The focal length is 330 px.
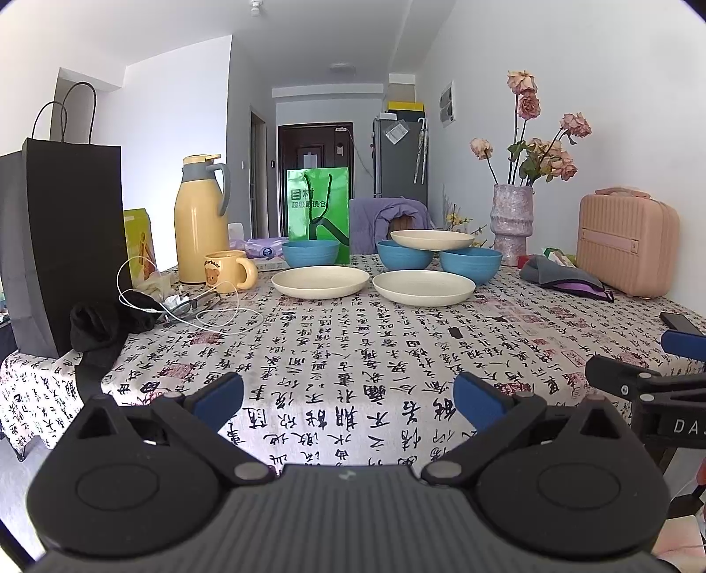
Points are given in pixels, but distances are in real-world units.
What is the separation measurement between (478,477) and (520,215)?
3.061 feet

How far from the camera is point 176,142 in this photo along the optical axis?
2639 mm

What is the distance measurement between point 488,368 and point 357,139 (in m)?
4.986

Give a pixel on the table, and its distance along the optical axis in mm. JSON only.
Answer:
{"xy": [353, 353], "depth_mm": 394}

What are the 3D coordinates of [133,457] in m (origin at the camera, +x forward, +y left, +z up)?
(0.053, 0.046, -0.035)

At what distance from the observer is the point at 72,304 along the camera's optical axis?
350 mm

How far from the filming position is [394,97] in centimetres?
353.0

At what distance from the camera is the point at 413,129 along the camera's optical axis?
308.2 cm

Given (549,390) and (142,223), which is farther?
(142,223)

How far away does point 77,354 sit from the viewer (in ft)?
1.144

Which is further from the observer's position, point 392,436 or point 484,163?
point 484,163

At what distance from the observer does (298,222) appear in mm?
885

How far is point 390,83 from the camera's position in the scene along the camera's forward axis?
3475 mm

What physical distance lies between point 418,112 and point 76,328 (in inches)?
141.37

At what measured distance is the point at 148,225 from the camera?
2.338ft

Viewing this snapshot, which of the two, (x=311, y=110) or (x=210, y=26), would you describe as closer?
(x=210, y=26)

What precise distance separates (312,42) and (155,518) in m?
3.802

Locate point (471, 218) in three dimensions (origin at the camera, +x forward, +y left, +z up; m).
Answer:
(2.134, -0.839, 0.524)
